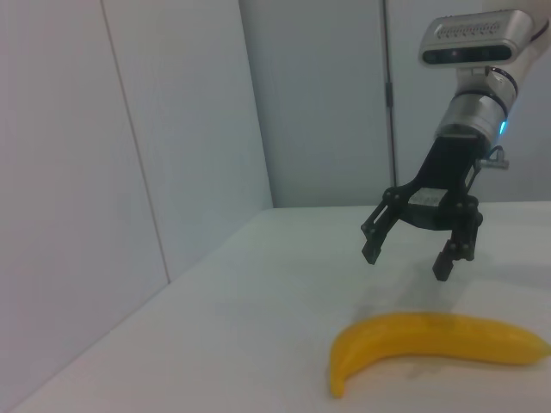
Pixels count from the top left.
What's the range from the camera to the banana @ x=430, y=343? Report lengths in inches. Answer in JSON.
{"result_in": 18.8}

